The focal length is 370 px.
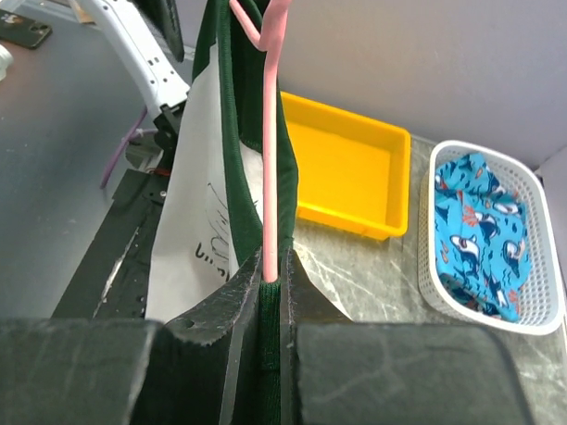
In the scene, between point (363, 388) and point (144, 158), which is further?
point (144, 158)

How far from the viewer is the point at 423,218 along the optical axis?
66.3cm

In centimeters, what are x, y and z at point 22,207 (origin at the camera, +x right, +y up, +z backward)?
(-41.5, 0.7, -57.9)

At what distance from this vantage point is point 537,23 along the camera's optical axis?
60.8 cm

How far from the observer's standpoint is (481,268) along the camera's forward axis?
0.62 m

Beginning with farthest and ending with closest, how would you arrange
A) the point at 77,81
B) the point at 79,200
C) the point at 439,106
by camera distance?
1. the point at 439,106
2. the point at 77,81
3. the point at 79,200

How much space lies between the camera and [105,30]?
51.3 centimetres

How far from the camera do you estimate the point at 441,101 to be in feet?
2.56

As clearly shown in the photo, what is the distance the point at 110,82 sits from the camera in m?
0.73

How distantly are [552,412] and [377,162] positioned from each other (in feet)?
1.73

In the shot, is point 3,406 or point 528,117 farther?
point 528,117

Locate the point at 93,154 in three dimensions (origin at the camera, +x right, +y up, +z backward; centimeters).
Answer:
(-33.9, 10.4, -64.9)

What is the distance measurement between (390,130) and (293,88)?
9.99 inches

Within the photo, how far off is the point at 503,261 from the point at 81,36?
96.5cm

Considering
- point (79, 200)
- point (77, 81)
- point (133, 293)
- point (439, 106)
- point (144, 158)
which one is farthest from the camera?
point (439, 106)

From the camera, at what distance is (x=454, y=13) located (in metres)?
0.62

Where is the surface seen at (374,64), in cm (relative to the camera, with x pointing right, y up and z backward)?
(18.8, 30.5, -74.3)

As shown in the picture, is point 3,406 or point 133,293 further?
point 133,293

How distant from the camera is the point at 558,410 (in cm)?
59.2

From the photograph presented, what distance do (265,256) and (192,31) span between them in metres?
0.80

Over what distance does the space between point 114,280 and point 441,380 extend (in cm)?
59.6

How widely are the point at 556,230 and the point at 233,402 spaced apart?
93.2 centimetres

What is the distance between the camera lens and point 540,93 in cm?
71.0
